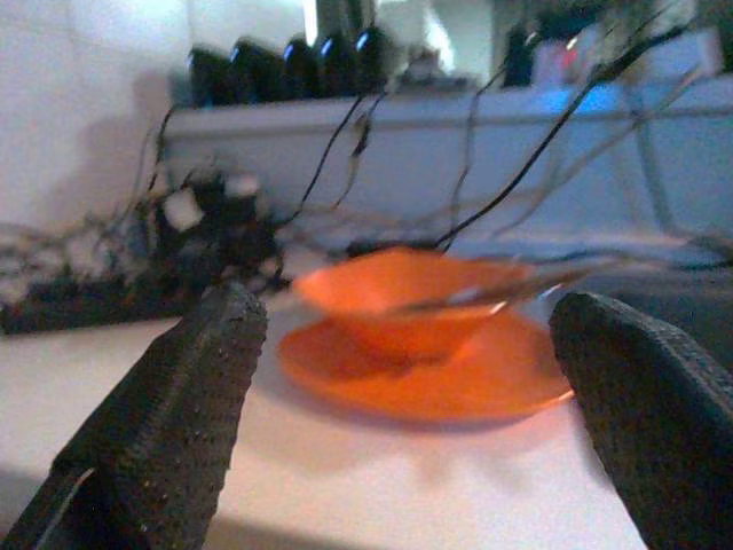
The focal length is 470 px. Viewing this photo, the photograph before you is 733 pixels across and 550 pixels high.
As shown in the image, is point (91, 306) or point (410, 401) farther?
point (91, 306)

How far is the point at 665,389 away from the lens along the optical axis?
65 mm

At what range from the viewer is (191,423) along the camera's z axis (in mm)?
67

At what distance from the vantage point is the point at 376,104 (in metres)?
0.654

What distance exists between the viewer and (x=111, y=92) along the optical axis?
0.710 metres

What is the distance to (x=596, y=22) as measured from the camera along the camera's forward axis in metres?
0.593

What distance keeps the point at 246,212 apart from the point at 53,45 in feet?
1.099

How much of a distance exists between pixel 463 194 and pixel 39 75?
58.8cm

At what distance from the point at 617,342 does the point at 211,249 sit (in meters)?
0.479

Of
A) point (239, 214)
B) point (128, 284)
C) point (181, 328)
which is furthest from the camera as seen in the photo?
point (239, 214)

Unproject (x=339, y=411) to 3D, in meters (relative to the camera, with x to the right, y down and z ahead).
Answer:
(-0.022, 0.094, 0.314)

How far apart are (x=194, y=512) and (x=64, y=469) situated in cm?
2.0

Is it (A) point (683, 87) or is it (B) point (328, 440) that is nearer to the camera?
(B) point (328, 440)

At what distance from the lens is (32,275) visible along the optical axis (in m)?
0.574

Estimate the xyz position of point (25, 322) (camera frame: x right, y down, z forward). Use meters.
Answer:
(-0.347, 0.049, 0.463)

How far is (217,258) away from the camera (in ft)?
1.660

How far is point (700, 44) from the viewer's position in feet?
1.708

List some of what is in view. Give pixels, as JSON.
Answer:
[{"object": "spoon", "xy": [481, 295]}]
